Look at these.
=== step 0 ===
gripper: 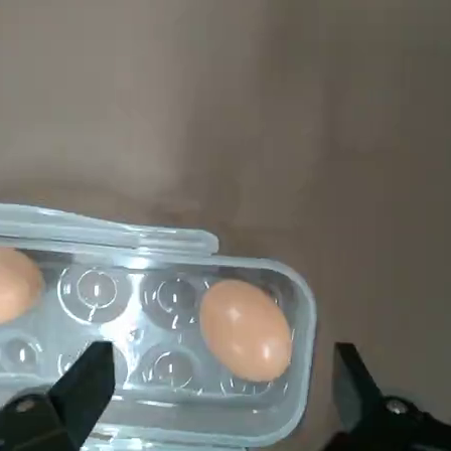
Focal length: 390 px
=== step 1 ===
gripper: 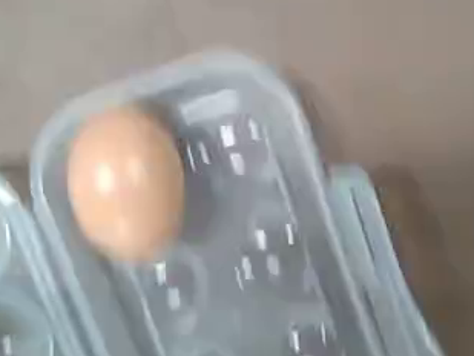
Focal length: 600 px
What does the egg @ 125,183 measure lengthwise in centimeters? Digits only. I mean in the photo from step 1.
6.1
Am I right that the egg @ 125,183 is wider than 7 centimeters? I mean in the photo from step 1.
No.
